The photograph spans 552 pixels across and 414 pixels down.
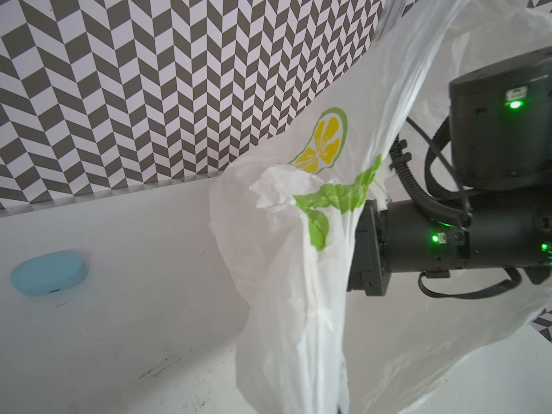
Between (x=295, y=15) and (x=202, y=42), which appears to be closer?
(x=202, y=42)

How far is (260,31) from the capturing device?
1.370ft

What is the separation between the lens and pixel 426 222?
0.449ft

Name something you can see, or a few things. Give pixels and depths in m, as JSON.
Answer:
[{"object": "light-blue blob", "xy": [49, 273], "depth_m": 0.288}]

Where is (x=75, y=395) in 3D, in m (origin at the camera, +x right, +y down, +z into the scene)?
(-0.194, 0.171, 0.228)

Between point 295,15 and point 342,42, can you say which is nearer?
point 295,15

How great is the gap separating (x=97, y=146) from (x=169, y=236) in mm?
170

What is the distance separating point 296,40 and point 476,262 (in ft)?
1.576

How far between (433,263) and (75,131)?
46.5cm

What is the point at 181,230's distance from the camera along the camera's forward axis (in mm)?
389

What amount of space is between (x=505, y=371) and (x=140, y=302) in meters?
0.570

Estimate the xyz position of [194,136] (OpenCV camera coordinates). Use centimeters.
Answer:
(-15.4, -12.4, 46.4)

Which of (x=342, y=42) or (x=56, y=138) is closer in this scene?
(x=56, y=138)

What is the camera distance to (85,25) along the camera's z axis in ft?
1.006

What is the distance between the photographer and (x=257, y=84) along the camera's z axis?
1.556 feet

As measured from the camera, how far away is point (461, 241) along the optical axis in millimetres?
127

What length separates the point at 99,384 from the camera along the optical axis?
237 millimetres

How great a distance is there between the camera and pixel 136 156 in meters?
0.426
